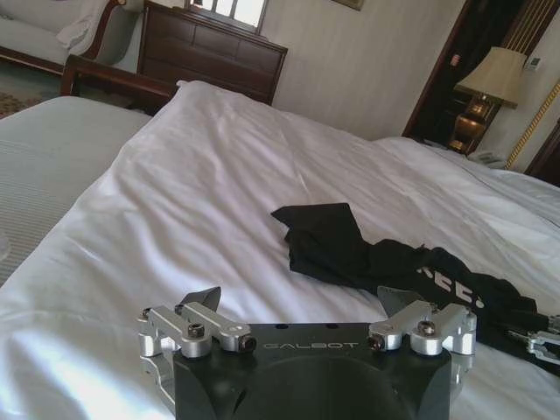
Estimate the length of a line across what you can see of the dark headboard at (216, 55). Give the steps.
Actual size ≈ 112.0 cm
Edge pixels: (141, 37), (279, 71)
Apparent size = sqrt((279 - 141)^2 + (71 - 37)^2) = 142 px
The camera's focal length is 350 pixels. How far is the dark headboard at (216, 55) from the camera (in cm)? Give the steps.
Distance = focal length * actual size / apparent size = 350 * 112.0 / 142 = 276.1 cm
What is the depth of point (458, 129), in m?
2.521
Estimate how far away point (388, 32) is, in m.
3.313
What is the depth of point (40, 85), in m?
2.750
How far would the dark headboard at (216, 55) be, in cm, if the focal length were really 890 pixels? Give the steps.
Distance = focal length * actual size / apparent size = 890 * 112.0 / 142 = 702.0 cm
